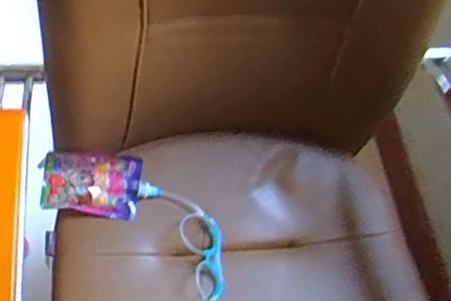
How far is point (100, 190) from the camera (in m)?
0.65
